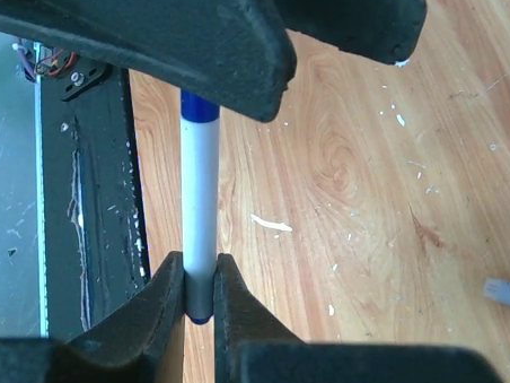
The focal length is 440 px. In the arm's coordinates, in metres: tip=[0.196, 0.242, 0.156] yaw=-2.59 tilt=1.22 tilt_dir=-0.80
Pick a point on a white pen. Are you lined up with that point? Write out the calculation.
White pen: at (200, 205)
Spot straight below the gripper: (331, 299)
Error right in the picture ~ 0.023 m (measured parallel to the ground, though from here the point appears left of the landing spot)
Error up in the picture ~ 0.007 m
Picture right, in the arm's axes = (cos(yaw), sin(yaw)) = (cos(-2.59), sin(-2.59)) = (-0.852, -0.524)
Picture up, in the arm's axes = (-sin(yaw), cos(yaw)) = (0.524, -0.852)
Move = error right * picture right + error up * picture up = 0.023 * (-0.852, -0.524) + 0.007 * (0.524, -0.852) = (-0.016, -0.018) m
Target = tip + move = (0.196, 0.242) + (-0.016, -0.018) = (0.180, 0.224) m
Distance to move = sqrt((-0.016)**2 + (-0.018)**2) = 0.024 m
Lined up (within 0.02 m)? 0.024 >= 0.02, so no
